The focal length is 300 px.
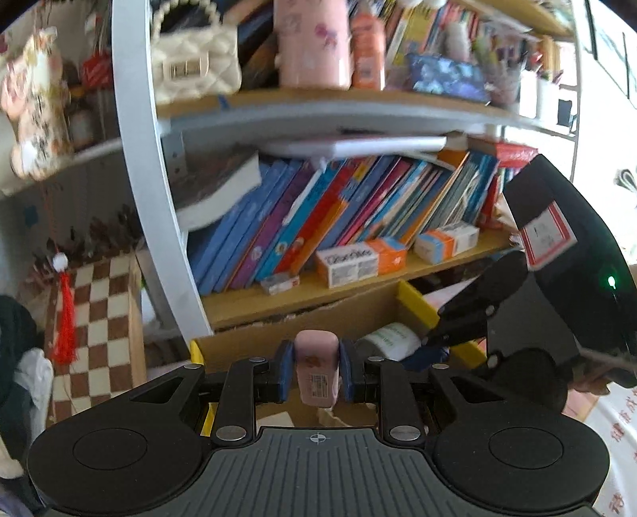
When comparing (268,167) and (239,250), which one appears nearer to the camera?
(268,167)

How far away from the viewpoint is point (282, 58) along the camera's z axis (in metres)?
0.27

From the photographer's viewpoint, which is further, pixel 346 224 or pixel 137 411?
pixel 346 224

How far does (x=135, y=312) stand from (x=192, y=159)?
0.34m

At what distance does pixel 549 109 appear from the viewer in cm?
41.8

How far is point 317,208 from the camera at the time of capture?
449mm

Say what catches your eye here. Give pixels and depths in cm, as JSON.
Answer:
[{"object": "chessboard", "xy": [92, 318], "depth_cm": 28.4}, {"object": "bookshelf", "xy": [358, 239], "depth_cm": 50.0}, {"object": "yellow cardboard box", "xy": [414, 298], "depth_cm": 30.7}]

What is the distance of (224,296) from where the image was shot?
1.468 feet

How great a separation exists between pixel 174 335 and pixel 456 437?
475mm

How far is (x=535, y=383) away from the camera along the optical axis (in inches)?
3.93

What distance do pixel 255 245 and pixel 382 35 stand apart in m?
0.36

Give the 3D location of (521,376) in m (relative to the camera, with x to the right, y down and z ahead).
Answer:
(0.095, 0.048, 0.110)

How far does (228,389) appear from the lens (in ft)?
0.27

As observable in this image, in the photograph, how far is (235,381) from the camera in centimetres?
8.6

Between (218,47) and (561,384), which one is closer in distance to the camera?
(561,384)

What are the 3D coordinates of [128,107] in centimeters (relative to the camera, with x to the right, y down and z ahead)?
(-19.0, -16.6, 21.6)

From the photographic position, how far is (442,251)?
1.646 ft

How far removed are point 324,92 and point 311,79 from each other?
0.097 feet
